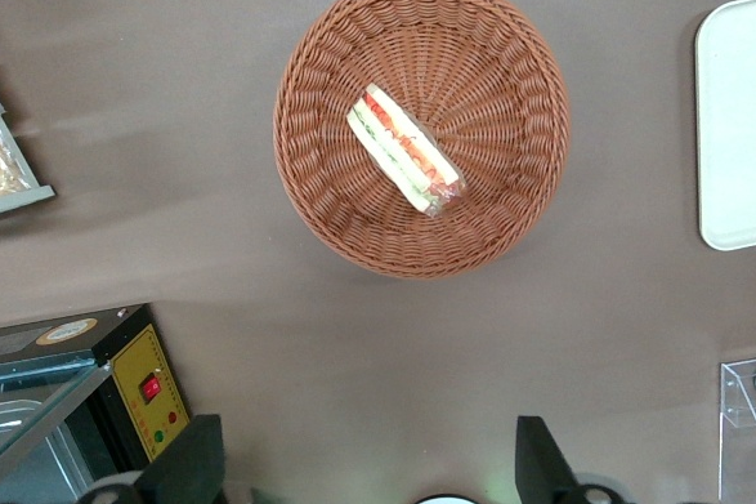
How far must the end effector travel sideways and vertically to aim directly at the round reddish-brown basket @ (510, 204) (m)? Answer in a sentence.
Slide 0.122 m right and 0.052 m up.
Self-check: in my camera frame, up or down to aim at the sandwich? Answer in a sentence.
The answer is up.
Lateral offset, tool tip to the sandwich (m)? Tell me briefly.
Around 0.008 m right.
Project the fingertip-to-sandwich vector onto the approach axis: how long is it (m)? Tell me briefly.
Around 0.315 m forward.
Tool tip moves 0.22 m along its heading. Still short of the round reddish-brown basket afterwards? Yes or no?
Yes.
